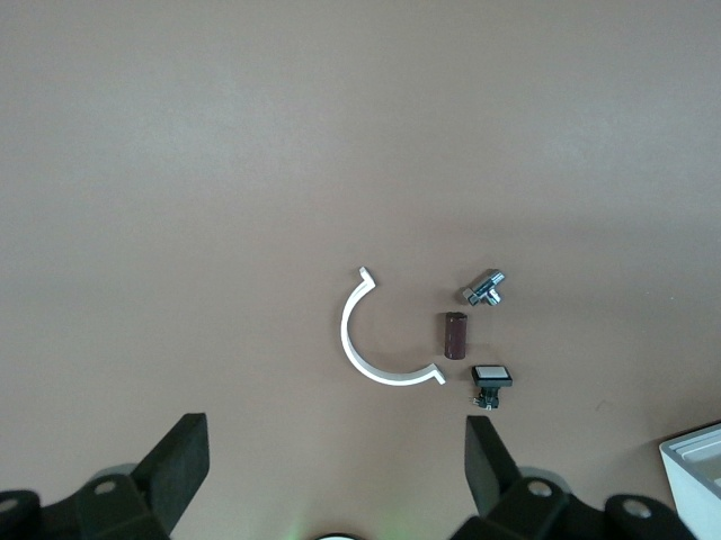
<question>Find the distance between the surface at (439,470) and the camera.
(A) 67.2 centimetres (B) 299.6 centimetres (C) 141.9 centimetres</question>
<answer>(A)</answer>
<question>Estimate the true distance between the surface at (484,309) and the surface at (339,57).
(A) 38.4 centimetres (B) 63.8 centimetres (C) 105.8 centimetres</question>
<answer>(A)</answer>
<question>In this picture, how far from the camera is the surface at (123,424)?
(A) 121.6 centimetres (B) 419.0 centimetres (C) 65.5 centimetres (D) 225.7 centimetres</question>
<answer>(C)</answer>
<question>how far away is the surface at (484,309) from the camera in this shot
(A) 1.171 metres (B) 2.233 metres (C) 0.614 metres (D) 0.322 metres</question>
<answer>(C)</answer>
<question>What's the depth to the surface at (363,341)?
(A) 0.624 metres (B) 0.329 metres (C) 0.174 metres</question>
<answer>(A)</answer>
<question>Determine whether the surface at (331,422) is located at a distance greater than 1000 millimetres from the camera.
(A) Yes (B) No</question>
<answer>(B)</answer>
